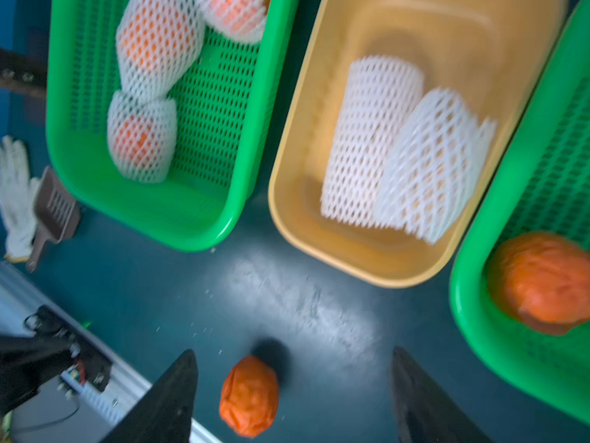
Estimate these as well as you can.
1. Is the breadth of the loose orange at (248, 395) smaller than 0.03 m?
No.
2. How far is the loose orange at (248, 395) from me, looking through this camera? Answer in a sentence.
The loose orange at (248, 395) lies at roughly 297 mm from the camera.
